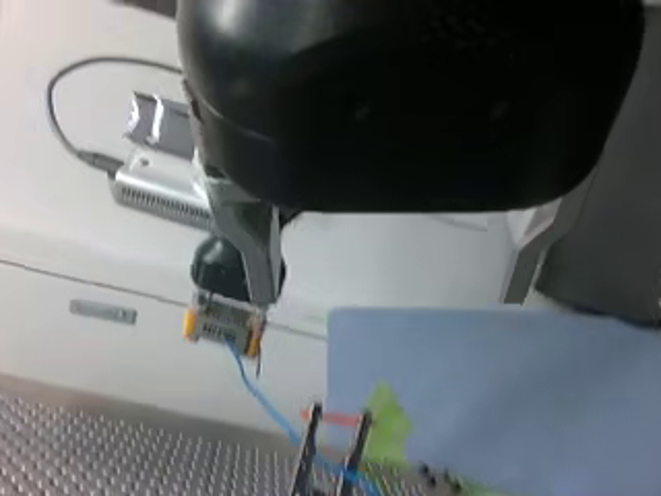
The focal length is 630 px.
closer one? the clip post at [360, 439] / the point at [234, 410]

clip post at [360, 439]

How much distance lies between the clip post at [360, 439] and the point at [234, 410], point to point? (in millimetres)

876

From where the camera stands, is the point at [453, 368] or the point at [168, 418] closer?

point at [168, 418]

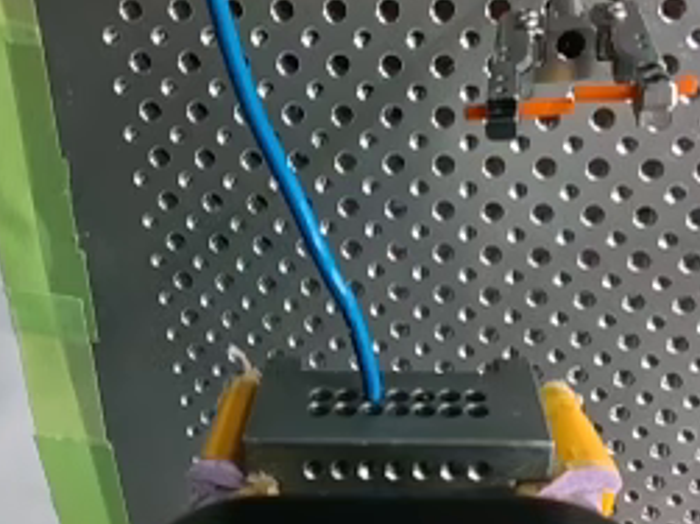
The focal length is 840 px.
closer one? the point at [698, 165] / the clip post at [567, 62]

clip post at [567, 62]

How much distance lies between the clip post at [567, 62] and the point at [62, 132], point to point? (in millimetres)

246

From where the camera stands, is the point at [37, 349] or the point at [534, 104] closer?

point at [534, 104]

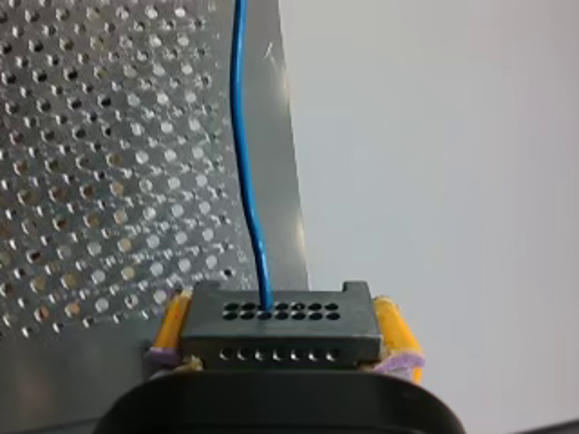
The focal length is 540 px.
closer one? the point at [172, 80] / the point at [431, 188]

point at [172, 80]

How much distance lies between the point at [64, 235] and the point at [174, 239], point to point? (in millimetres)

75

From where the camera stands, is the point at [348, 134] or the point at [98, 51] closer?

point at [98, 51]

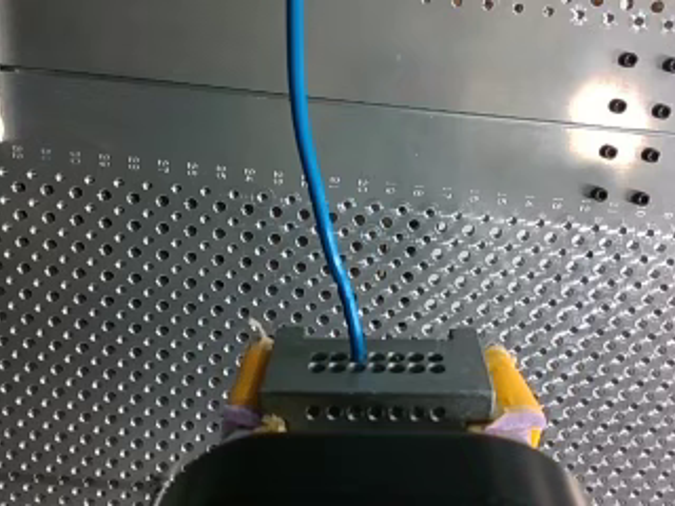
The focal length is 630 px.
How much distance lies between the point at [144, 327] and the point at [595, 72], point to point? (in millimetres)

370

